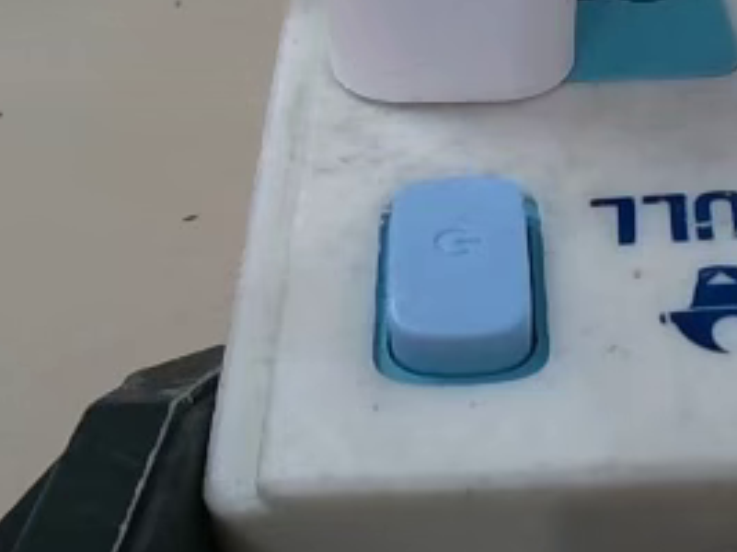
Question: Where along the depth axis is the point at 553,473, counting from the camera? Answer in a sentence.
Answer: It's about 71 millimetres away.

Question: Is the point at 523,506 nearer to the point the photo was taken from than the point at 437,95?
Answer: Yes.

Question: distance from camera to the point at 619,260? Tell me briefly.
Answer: Estimated at 84 millimetres.

